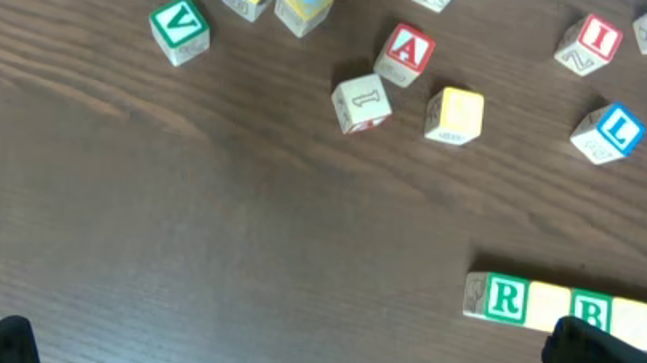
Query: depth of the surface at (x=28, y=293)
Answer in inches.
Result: Close to 12.6 inches.
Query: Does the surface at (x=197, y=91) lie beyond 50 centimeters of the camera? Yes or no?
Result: No
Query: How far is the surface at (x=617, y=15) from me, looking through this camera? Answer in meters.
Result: I'd say 0.444 meters.
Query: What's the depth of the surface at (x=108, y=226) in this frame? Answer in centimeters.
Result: I'd say 33.7 centimeters.
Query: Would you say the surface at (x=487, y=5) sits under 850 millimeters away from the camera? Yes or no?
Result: Yes
